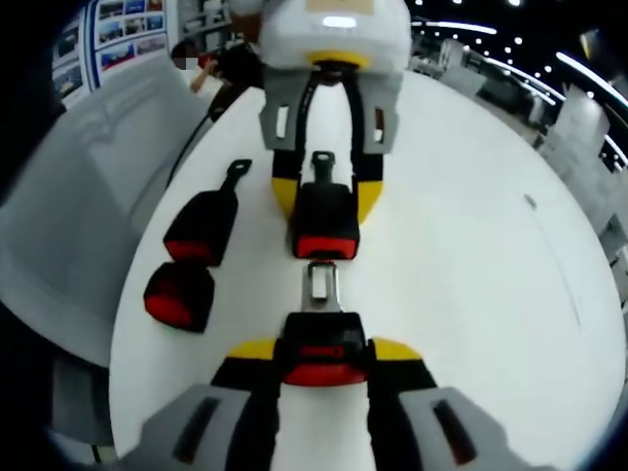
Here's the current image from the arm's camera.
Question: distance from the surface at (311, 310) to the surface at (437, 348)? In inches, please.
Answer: ~3.9 in

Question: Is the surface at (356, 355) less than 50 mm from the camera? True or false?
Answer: False

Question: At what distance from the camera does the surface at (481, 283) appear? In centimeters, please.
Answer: 16.0 cm, roughly.

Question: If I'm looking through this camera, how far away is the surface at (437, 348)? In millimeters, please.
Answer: About 127 mm.

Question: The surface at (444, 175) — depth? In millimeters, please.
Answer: That's 266 mm.

